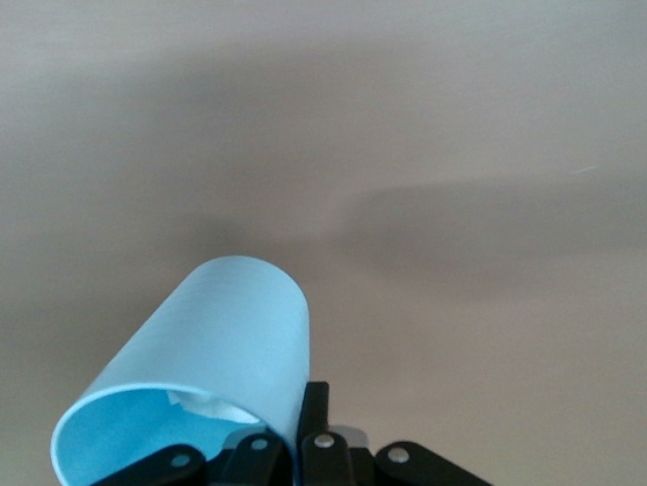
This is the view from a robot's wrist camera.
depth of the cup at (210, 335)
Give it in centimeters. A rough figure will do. Around 13 cm.
